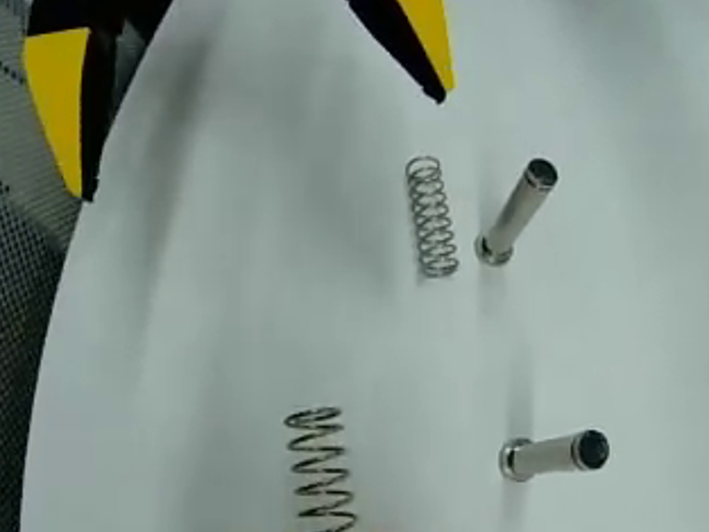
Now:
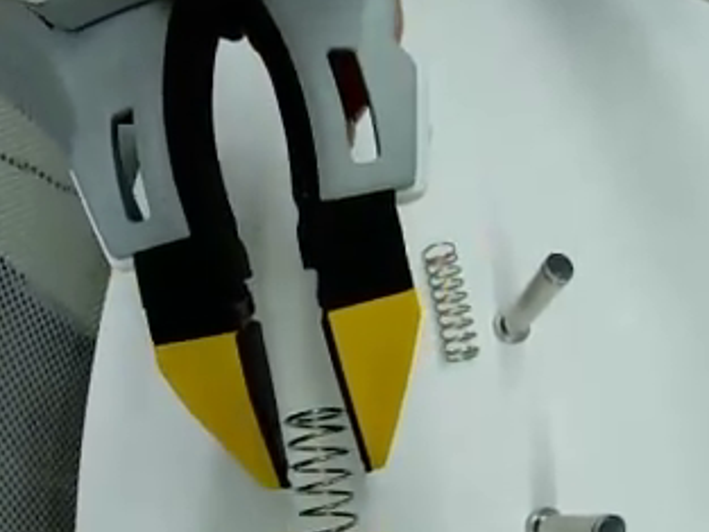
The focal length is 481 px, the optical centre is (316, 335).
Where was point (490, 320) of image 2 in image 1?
[472, 240]
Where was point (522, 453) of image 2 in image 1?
[499, 381]
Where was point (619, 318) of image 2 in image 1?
[609, 256]
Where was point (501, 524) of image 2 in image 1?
[475, 458]
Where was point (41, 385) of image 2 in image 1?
[10, 292]
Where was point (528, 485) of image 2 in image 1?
[504, 415]
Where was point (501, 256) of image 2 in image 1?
[488, 179]
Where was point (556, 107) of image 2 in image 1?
[555, 55]
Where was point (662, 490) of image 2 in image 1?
[649, 439]
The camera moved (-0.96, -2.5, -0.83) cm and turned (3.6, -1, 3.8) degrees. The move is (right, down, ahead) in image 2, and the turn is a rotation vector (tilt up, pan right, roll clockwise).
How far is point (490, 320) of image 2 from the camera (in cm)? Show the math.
In image 1: (472, 240)
Lens distortion: too large to triangulate
Depth by eye: about 20.3 cm
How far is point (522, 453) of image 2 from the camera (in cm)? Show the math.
In image 1: (499, 381)
Lens distortion: too large to triangulate
Depth by eye: about 18.0 cm
